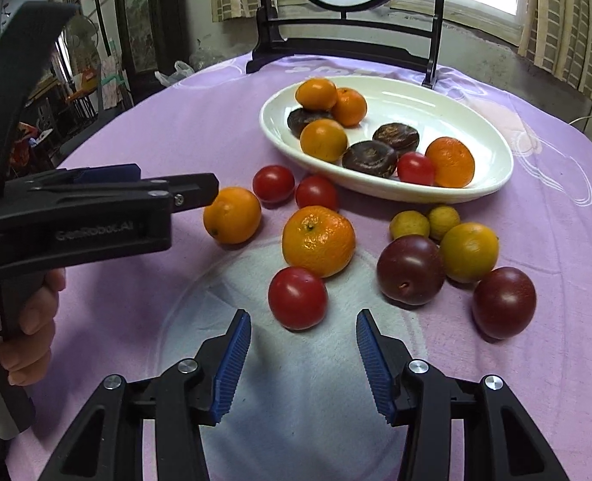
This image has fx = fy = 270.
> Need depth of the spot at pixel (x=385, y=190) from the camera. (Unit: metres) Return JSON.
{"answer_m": 0.154}
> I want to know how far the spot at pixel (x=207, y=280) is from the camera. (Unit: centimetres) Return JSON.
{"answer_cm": 16.2}
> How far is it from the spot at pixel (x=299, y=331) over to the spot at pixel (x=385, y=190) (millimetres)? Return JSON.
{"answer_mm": 98}
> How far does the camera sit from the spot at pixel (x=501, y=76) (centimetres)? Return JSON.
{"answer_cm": 62.1}
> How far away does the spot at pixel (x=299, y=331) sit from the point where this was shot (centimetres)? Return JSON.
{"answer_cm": 13.7}
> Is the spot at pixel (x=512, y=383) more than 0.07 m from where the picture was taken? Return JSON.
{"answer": true}
